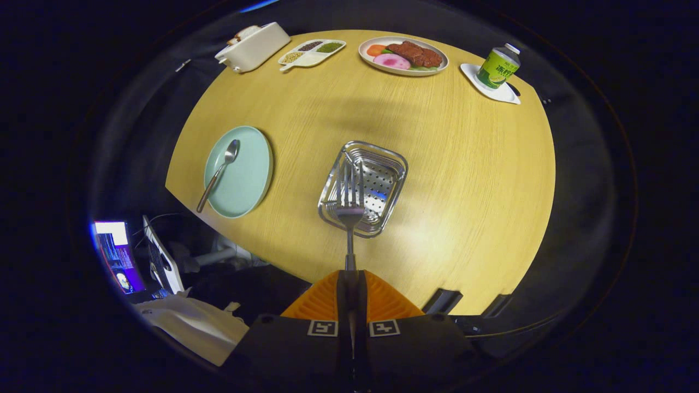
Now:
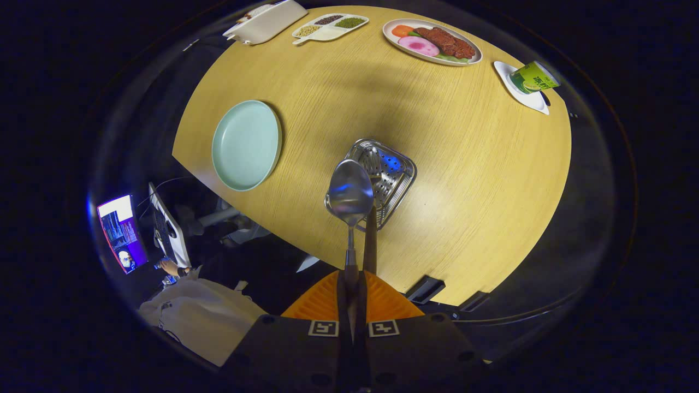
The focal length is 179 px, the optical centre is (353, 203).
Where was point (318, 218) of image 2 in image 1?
[314, 243]
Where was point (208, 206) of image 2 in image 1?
[204, 247]
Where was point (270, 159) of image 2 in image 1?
[262, 182]
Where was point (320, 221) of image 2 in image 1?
[316, 245]
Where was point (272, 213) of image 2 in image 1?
[266, 240]
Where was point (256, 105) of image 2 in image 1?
[248, 130]
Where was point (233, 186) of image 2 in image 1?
[225, 214]
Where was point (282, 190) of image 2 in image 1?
[275, 214]
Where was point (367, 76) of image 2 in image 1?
[349, 97]
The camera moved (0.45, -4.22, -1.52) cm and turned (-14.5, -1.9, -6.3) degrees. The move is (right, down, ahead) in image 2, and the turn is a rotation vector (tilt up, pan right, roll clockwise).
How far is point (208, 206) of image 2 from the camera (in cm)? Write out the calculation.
Match in image 1: (204, 247)
Lens distortion: too large to triangulate
Depth by eye ≈ 116.6 cm
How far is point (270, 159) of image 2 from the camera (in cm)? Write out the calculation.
Match in image 1: (262, 182)
Lens distortion: too large to triangulate
Depth by eye ≈ 30.5 cm
